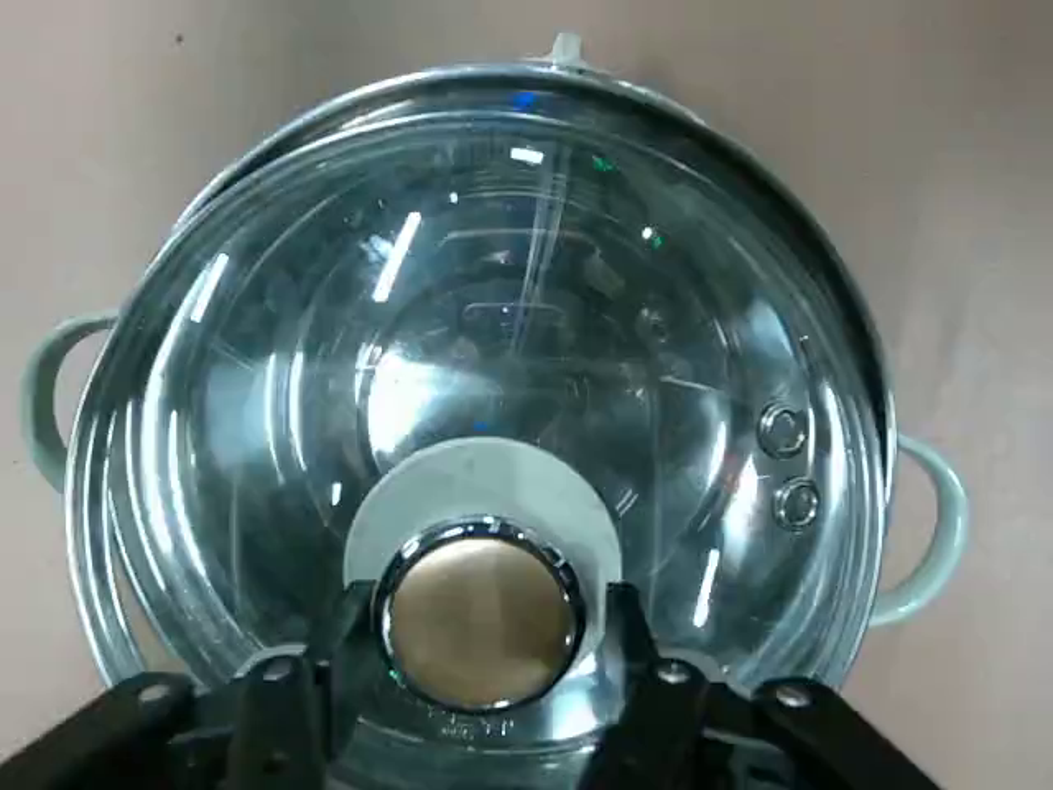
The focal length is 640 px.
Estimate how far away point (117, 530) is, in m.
0.192
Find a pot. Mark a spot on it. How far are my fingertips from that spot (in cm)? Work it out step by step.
Where the fingertips would meet: pixel (495, 611), depth ≈ 15.6 cm
Pot: pixel (499, 333), depth ≈ 21.4 cm
Forward = object depth − fingertip depth = 21.4 − 15.6 = 5.8 cm
Right of the fingertips ≈ -0.2 cm
Down from the fingertips ≈ -7.4 cm
Total distance = √(forward² + right² + down²) = √(5.8² + (-0.2)² + (-7.4)²) = 9.4 cm
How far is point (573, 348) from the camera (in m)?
0.215
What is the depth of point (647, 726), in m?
0.087
